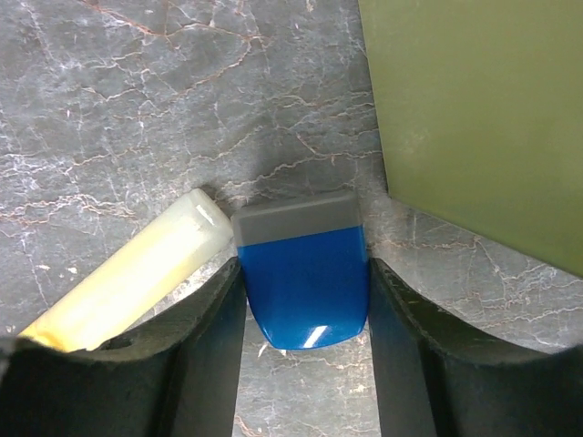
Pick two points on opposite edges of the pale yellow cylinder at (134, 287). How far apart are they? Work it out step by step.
Physical size ≈ 2.3 cm
Edges: (109, 258), (150, 307)
Size in the image = √((150 - 109)² + (307 - 258)²) = 64 px
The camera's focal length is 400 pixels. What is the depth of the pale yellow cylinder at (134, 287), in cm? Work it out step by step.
Depth = focal length · physical size / size in the image = 400 · 2.3 / 64 = 14.4 cm
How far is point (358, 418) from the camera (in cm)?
16.6
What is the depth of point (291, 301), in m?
0.14
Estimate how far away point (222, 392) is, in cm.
9.9
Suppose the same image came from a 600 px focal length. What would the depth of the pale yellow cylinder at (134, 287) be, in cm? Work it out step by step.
Depth = focal length · physical size / size in the image = 600 · 2.3 / 64 = 21.6 cm
